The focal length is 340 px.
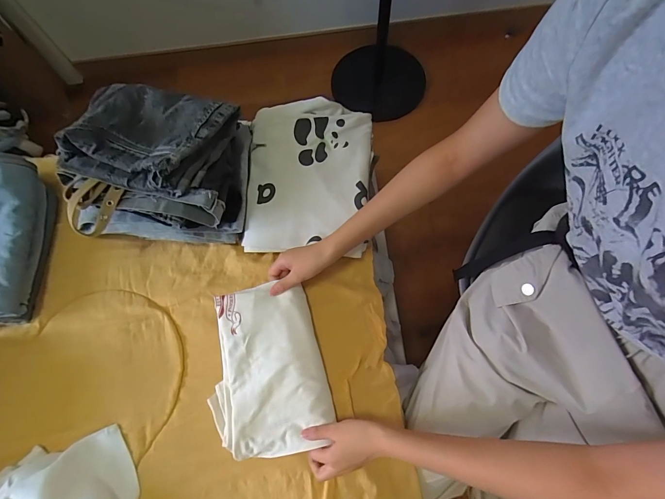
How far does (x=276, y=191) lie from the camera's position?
0.582m

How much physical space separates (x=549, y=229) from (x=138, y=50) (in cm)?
150.4

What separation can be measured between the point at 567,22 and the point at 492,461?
1.338 ft

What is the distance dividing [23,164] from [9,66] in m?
0.885

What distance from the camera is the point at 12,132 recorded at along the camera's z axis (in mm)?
965

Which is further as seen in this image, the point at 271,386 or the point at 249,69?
the point at 249,69

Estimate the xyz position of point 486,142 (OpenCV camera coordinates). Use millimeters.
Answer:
(190, -131, 423)

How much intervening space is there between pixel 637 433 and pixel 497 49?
1367mm

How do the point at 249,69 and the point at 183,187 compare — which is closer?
the point at 183,187

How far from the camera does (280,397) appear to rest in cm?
50.0

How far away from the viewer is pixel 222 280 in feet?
1.978

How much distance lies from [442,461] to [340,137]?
1.590 ft

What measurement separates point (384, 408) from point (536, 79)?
0.474m

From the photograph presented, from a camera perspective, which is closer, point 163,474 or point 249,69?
point 163,474

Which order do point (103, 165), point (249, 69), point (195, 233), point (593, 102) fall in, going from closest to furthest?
point (593, 102) → point (103, 165) → point (195, 233) → point (249, 69)

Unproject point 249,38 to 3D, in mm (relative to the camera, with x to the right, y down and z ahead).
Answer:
(-325, -830, 1350)

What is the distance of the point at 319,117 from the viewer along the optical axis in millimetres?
589

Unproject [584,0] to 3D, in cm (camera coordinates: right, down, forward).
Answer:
(17.3, -17.1, 23.7)

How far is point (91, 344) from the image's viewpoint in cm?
56.3

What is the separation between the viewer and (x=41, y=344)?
22.32 inches

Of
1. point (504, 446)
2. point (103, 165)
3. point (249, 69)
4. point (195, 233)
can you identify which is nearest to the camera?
point (504, 446)

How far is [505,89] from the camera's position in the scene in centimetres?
34.6

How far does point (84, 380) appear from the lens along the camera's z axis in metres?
0.547
